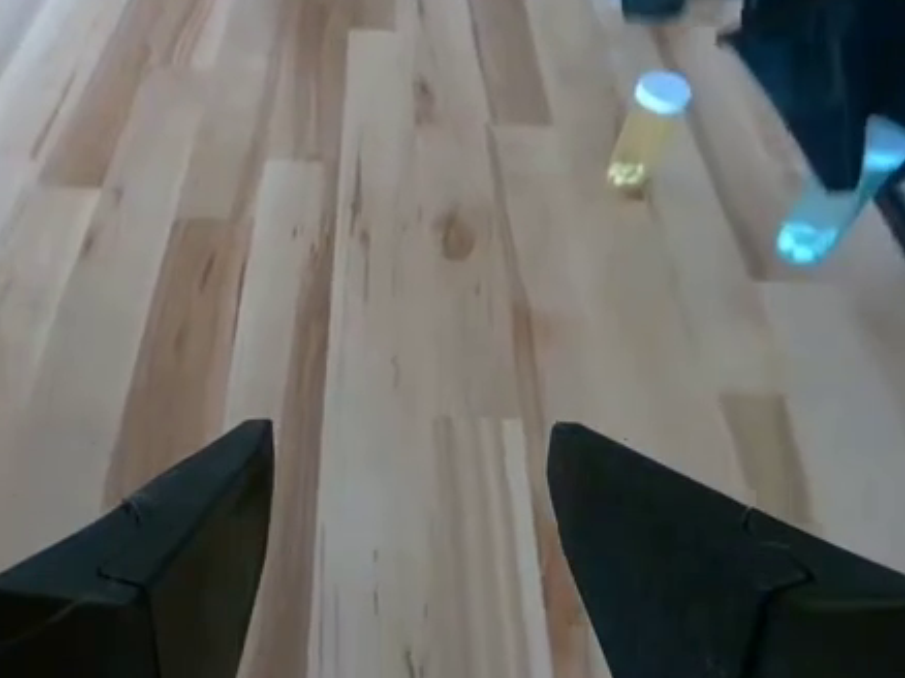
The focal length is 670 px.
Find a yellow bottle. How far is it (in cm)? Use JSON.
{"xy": [660, 104], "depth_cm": 34.4}
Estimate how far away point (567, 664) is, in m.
0.24
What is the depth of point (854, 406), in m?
0.31
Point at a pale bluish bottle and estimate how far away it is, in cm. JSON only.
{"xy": [825, 211], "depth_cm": 29.8}
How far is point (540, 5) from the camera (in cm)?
50.8
